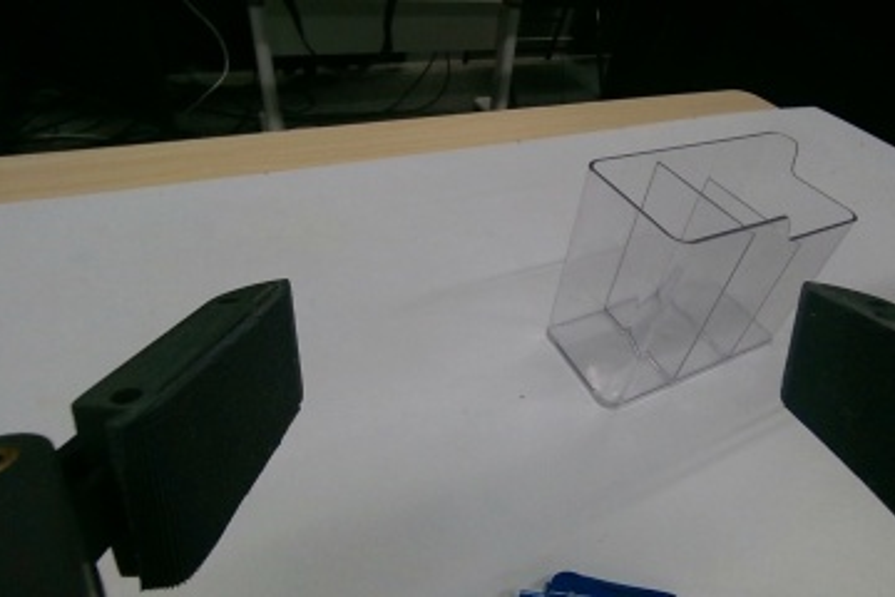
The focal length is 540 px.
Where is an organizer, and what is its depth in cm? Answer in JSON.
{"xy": [670, 245], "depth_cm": 19.7}
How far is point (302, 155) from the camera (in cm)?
43.0
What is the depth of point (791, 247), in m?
0.238
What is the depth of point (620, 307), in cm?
23.2
